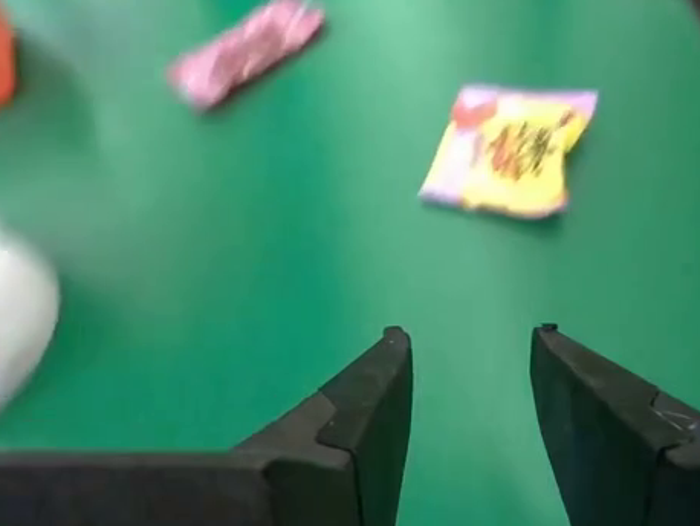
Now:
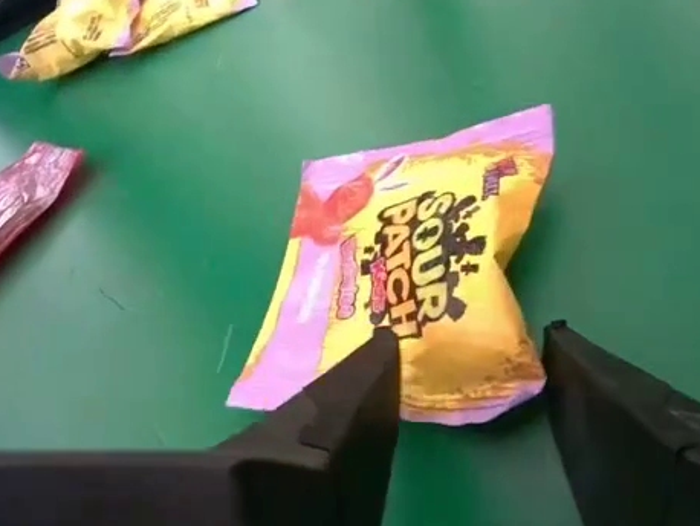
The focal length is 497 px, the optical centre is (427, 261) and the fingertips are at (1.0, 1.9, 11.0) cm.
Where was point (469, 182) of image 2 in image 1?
[548, 120]
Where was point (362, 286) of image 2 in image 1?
[490, 151]
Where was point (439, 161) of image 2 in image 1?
[534, 105]
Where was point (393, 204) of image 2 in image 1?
[503, 118]
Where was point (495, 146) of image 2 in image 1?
[565, 105]
